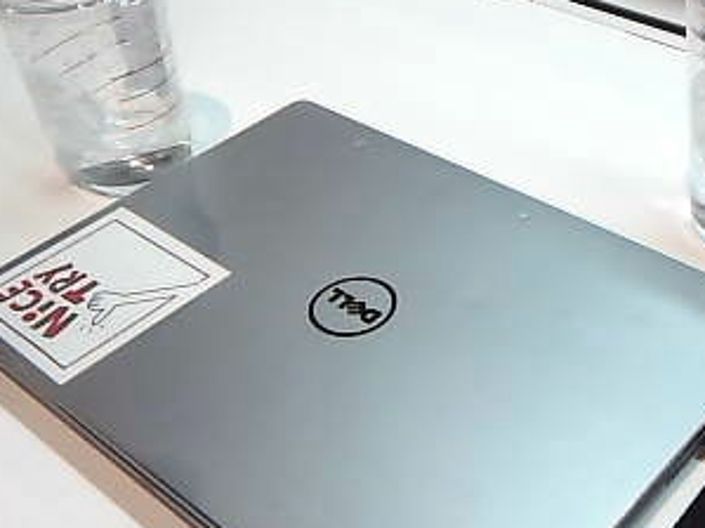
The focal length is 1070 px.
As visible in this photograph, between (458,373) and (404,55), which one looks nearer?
(458,373)

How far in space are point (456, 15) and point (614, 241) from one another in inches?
12.00

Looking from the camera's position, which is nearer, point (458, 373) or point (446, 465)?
point (446, 465)

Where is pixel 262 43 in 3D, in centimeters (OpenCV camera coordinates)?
(-6.2, -15.3, 75.1)

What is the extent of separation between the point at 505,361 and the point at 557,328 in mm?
30

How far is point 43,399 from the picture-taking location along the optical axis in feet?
1.584

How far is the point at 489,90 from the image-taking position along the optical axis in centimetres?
66.6

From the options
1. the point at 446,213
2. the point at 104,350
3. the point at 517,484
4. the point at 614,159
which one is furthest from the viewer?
the point at 614,159

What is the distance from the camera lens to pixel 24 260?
0.552 meters

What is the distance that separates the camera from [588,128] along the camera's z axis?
618 millimetres

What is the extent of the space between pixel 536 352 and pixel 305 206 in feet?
0.529

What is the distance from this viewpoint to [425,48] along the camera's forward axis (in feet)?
2.356

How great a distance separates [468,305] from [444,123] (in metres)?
0.191

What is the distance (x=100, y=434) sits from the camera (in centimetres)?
45.7

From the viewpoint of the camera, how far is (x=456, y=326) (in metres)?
0.472

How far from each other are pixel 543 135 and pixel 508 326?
0.187m

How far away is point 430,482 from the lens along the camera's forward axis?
408mm

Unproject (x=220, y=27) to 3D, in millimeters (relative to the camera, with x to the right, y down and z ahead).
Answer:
(-94, -170, 779)

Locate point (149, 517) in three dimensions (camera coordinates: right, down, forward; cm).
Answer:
(-7.8, 9.8, 43.8)

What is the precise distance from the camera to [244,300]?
506 millimetres

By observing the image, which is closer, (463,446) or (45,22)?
(463,446)

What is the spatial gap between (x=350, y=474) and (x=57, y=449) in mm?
134

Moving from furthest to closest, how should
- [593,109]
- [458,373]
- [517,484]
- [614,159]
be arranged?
[593,109] → [614,159] → [458,373] → [517,484]
